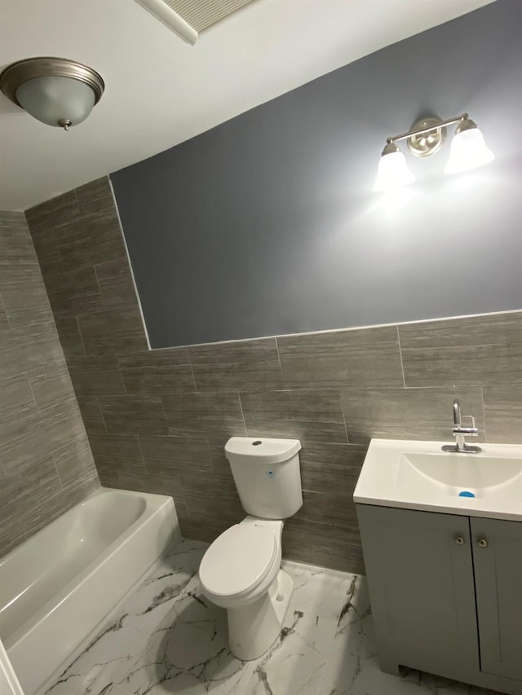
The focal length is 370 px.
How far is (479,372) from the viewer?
1438mm

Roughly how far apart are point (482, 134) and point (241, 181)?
949 millimetres

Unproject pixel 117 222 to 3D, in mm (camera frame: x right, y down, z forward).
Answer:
(-785, -685, 2033)

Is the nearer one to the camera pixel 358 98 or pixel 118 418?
pixel 358 98

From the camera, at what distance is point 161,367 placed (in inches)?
84.0

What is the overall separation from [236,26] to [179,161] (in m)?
0.80

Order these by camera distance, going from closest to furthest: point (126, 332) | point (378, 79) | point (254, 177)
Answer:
1. point (378, 79)
2. point (254, 177)
3. point (126, 332)

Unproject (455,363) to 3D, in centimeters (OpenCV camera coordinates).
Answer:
(76, 6, 146)

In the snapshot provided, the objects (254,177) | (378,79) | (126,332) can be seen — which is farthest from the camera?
(126,332)

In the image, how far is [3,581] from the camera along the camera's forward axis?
2039mm

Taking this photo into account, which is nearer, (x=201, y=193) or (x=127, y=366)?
(x=201, y=193)

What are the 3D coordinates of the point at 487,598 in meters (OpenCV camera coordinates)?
(0.74, 0.82, 1.22)

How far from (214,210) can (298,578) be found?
6.38 ft

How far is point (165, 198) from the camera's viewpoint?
1.88 meters

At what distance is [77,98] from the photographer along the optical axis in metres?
1.19

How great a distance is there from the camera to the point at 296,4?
3.44ft

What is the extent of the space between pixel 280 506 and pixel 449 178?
159cm

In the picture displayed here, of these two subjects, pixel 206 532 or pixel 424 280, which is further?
pixel 206 532

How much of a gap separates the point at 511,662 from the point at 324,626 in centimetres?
75

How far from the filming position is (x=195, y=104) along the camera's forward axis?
1.48 metres

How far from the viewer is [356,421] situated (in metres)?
1.71

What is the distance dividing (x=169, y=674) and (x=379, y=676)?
884 millimetres

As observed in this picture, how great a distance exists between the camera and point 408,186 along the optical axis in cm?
142
